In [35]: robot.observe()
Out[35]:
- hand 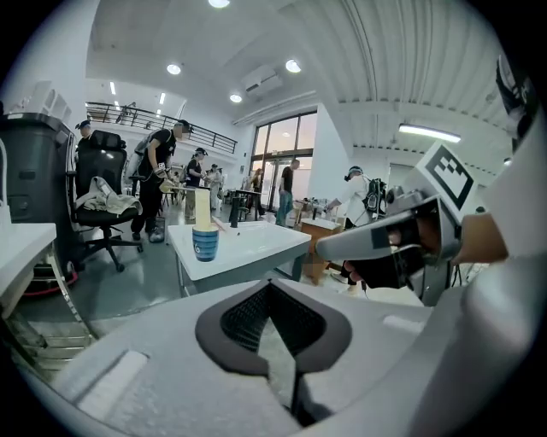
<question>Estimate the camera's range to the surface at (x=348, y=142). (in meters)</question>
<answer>2.70</answer>
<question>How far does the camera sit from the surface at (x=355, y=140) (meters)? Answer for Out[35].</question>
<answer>2.84</answer>
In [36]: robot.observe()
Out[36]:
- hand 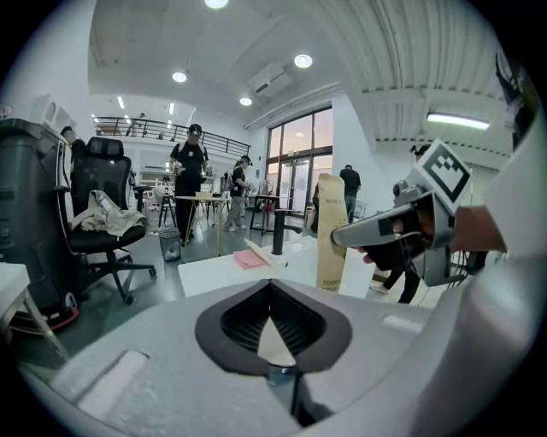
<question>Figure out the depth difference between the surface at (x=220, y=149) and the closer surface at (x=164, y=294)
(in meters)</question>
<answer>4.58</answer>
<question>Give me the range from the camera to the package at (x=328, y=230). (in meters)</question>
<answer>0.18</answer>
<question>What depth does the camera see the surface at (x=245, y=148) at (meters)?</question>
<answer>5.88</answer>
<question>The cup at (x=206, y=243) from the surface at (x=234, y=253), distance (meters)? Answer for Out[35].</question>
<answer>0.12</answer>
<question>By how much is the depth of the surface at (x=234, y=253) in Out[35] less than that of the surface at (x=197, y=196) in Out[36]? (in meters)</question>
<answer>0.52</answer>
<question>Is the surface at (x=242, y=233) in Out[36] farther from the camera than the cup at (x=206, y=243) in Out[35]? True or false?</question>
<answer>True</answer>
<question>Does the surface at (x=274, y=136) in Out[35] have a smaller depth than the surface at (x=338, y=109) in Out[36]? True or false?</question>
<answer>False</answer>
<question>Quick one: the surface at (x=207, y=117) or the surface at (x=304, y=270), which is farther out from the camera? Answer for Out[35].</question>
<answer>surface at (x=207, y=117)</answer>
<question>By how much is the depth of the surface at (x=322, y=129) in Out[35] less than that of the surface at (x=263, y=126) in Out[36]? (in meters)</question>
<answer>1.79</answer>
